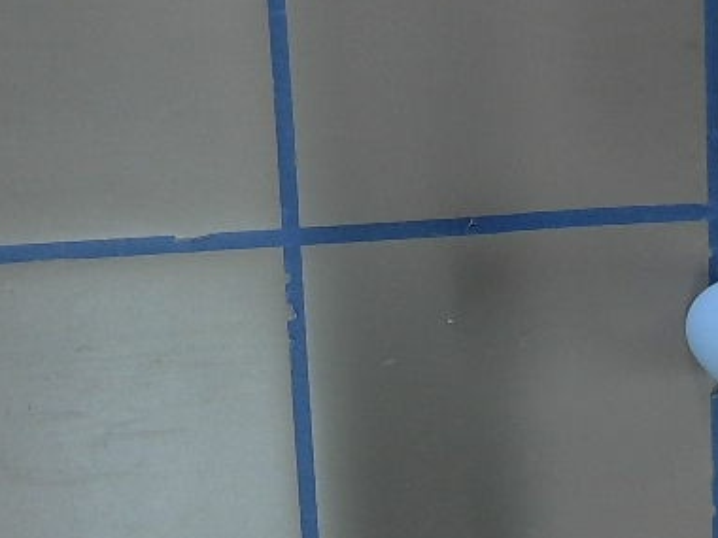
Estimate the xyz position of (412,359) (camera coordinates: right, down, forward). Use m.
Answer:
(0.031, 0.052, 0.496)

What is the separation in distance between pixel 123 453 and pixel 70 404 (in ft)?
0.133

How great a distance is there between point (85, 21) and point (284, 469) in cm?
26.9

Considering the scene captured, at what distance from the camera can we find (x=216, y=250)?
48.7 cm

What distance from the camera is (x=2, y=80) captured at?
1.564 feet

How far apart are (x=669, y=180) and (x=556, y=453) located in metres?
0.168

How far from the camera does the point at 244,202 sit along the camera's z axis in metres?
0.487

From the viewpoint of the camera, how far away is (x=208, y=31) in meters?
0.481

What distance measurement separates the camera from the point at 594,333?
501 mm

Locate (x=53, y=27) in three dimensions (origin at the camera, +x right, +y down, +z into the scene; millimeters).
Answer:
(-164, -130, 477)

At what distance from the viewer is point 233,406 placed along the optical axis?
1.614 ft

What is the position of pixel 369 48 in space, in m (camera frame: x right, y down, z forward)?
(0.006, -0.121, 0.486)

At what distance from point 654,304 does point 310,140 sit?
21.6 cm

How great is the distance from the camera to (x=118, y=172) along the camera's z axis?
482 mm

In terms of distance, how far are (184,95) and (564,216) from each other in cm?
22.1

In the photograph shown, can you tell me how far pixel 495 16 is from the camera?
489mm

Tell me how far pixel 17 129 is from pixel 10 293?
9.0cm

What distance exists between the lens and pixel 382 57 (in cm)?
48.7
